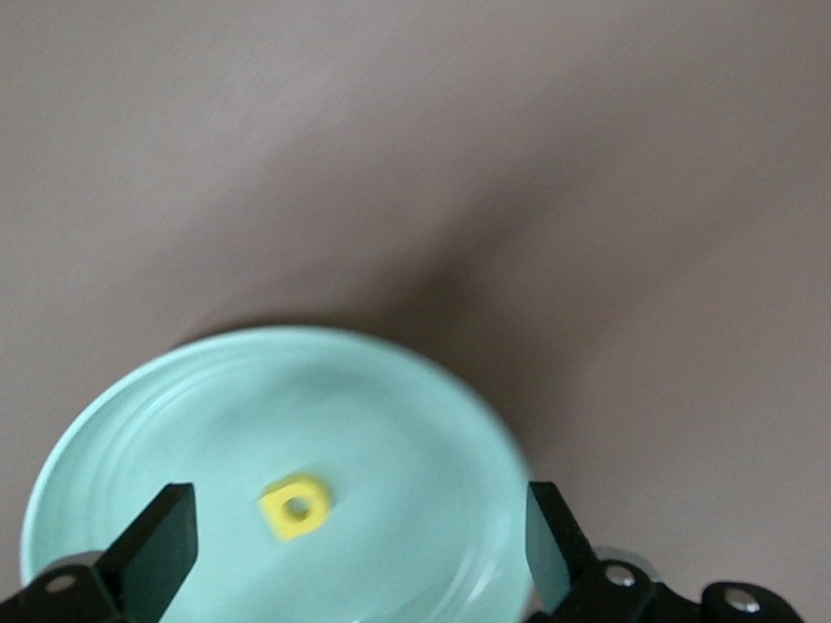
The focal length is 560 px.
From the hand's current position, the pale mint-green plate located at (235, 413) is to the left.
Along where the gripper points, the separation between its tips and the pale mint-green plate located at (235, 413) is 5 cm.
